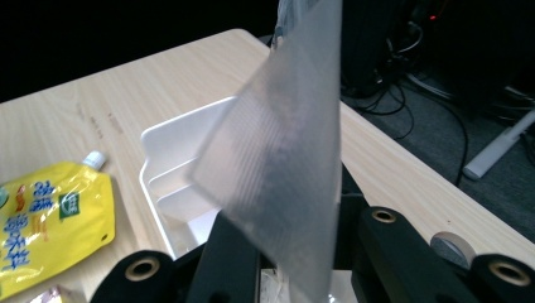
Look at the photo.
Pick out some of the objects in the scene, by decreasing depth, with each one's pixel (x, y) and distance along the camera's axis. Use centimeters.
1. black cable: [530, 145], 129.1 cm
2. black cable: [464, 155], 124.8 cm
3. white plastic container: [184, 219], 30.1 cm
4. small packet: [53, 217], 29.1 cm

